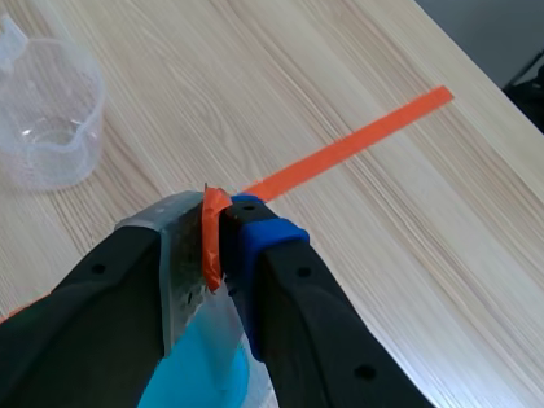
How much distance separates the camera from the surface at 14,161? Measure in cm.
40.5 centimeters
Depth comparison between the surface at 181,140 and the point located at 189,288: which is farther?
the surface at 181,140
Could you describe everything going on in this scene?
A black gripper with bits of blue and orange on its fingers reaches over a light wood-grain tabletop, with something clear and bright blue visible beneath it. A clear plastic cup stands at the upper left, and a strip of orange tape runs diagonally across the table. A grey area and a dark object show beyond the table's edge at the upper right.
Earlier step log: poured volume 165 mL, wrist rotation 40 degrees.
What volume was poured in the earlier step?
165 mL
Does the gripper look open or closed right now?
Closed, or nearly so
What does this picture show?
It shows a black gripper above a wooden-looking table with a clear plastic cup, a strip of orange tape and something bright blue below the fingers.
